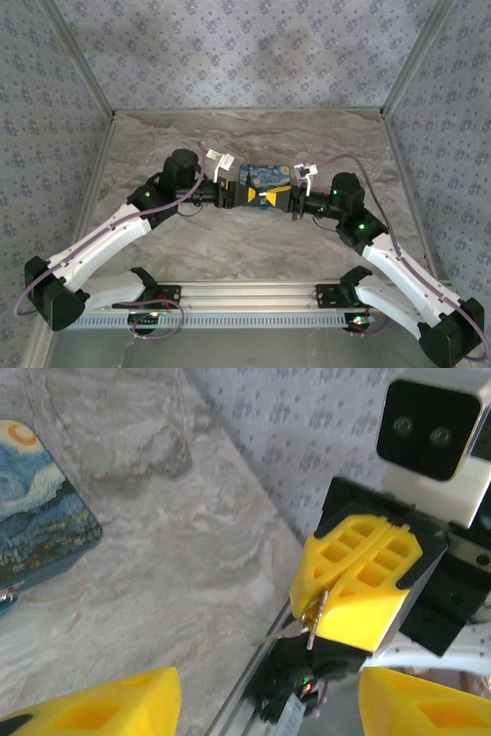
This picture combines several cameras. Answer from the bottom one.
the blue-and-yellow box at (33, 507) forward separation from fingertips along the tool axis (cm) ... 18
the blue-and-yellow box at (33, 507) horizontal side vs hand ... left
